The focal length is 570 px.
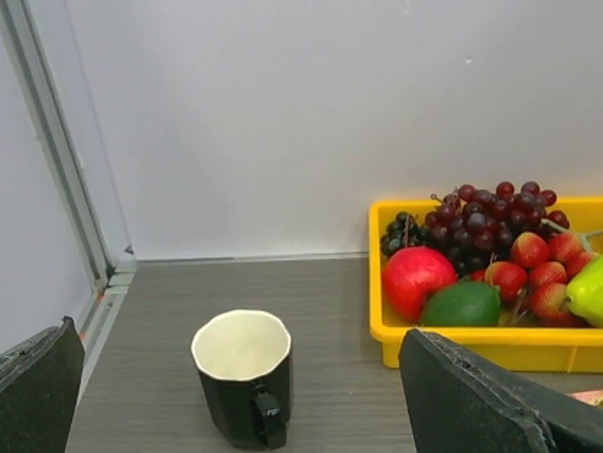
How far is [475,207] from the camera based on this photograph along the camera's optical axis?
25.17 inches

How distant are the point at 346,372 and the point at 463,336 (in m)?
0.123

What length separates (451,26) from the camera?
626mm

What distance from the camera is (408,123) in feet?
2.233

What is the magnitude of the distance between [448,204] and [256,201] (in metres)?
0.237

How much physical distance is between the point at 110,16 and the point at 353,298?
41.8 cm

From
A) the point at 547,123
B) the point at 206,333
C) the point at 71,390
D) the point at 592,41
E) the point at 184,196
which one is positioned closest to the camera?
the point at 71,390

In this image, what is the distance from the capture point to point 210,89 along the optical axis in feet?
2.180

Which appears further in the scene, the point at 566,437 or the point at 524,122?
the point at 524,122

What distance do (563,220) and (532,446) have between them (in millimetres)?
640

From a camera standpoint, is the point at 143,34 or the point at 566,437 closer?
the point at 566,437

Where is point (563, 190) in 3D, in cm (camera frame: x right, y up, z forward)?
(31.5, 4.2, 71.7)

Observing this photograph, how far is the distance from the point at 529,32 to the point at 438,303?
302 millimetres

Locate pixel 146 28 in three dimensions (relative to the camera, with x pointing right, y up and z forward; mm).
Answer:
(-171, 217, 632)

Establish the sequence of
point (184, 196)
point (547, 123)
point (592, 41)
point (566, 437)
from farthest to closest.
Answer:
point (184, 196) > point (547, 123) > point (592, 41) > point (566, 437)

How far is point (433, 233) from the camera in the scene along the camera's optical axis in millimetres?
657

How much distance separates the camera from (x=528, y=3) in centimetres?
61.4

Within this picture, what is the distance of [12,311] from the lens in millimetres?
583

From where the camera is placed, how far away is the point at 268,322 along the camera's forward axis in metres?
0.488

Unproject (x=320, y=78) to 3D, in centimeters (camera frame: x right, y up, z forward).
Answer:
(2.0, 16.4, 65.6)

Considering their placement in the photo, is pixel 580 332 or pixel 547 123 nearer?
pixel 580 332

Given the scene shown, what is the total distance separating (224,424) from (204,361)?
0.195 ft

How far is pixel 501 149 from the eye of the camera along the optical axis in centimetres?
69.3
